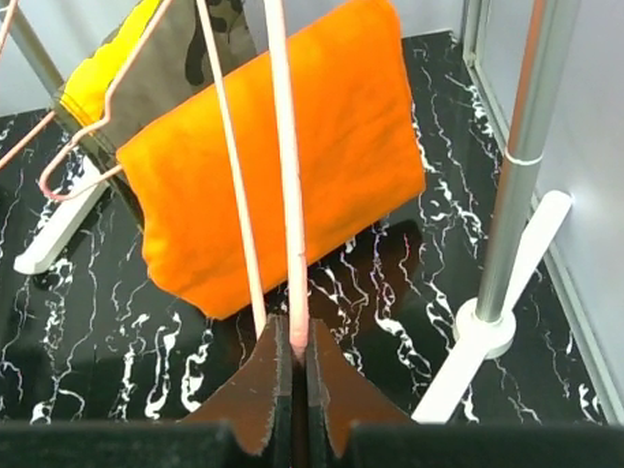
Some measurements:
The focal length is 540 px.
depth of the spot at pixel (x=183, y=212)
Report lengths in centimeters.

43.0 centimeters

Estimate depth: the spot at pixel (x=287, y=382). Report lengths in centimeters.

9.5 centimeters

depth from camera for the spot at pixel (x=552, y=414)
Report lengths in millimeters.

489 millimeters

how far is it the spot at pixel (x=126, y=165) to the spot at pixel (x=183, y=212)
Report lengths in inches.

2.2 inches

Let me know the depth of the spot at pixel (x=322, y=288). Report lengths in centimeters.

60.0 centimeters

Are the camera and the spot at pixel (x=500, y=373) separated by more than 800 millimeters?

no

